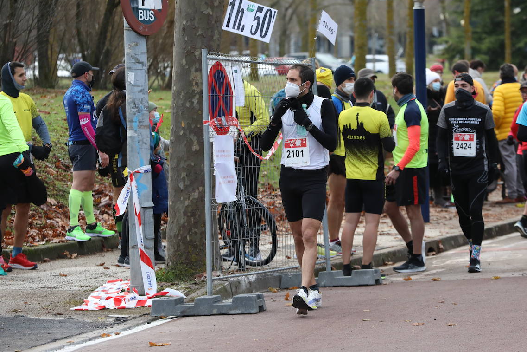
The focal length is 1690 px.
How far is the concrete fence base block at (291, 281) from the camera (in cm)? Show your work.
Opposite edges: (280, 280), (300, 280)
Real size ≈ 20.9 cm
Size in the image = 300 − 280 = 20 px
Distance = focal length × real size ÷ size in the image = 1690 × 20.9 ÷ 20 = 1766.0 cm
